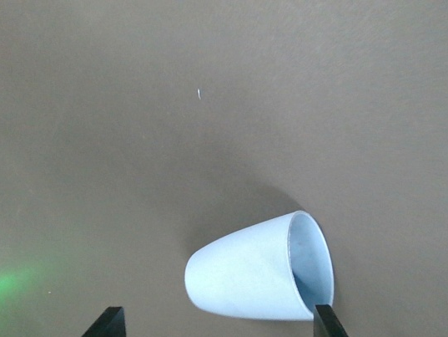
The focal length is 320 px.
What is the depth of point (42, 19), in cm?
35.8
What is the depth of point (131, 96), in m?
0.322
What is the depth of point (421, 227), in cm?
23.2
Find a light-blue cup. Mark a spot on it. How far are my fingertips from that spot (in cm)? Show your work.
Where the fingertips would meet: pixel (220, 326), depth ≈ 16.4 cm
Light-blue cup: pixel (247, 271), depth ≈ 22.6 cm
Ahead = object depth − fingertip depth = 22.6 − 16.4 = 6.2 cm
Right of the fingertips ≈ 1.5 cm
Down from the fingertips ≈ -1.5 cm
Total distance = √(ahead² + right² + down²) = √(6.2² + 1.5² + (-1.5)²) = 6.6 cm
